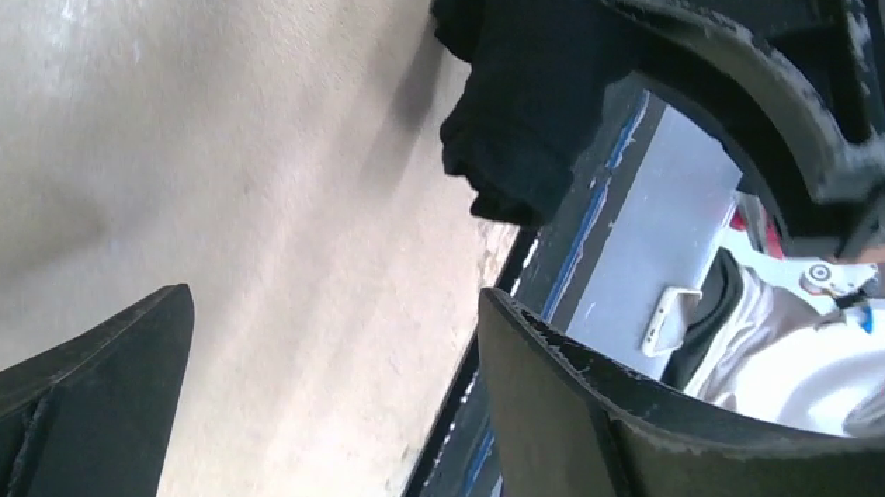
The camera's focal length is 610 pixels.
- side offset the cloth at pixel (547, 47): 6.2 centimetres to the right.
